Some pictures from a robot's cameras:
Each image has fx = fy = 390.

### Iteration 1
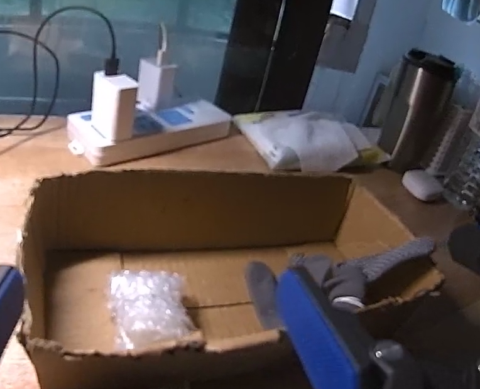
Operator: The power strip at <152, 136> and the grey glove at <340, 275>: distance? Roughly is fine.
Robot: approx 23 cm
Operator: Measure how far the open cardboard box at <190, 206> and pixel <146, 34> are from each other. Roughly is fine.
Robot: ~35 cm
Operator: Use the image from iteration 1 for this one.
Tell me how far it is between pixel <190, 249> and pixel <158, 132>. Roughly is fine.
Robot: Somewhere around 15 cm.
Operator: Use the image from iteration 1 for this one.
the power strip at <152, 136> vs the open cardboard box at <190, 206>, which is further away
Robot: The power strip.

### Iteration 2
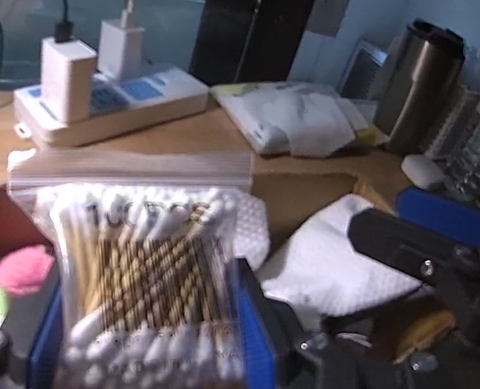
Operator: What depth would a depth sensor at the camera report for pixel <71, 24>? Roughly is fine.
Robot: Its depth is about 25 cm.
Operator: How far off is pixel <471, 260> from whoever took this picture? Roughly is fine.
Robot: 11 cm.
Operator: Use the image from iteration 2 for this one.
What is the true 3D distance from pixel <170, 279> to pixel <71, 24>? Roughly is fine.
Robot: The distance is about 24 cm.
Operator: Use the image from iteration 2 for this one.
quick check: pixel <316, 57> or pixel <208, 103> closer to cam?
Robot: Pixel <208, 103> is in front.
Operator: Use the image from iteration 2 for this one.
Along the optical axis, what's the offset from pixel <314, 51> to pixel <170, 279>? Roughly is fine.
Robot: Just about -212 cm.
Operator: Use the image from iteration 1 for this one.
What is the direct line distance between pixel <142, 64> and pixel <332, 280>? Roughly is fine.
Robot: They're about 31 cm apart.
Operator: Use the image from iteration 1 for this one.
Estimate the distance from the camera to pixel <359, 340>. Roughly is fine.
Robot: 8 cm, roughly.
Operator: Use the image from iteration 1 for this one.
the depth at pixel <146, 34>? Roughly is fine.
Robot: Estimated at 52 cm.
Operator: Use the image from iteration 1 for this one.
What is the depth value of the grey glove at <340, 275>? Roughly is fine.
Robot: 27 cm from the camera.
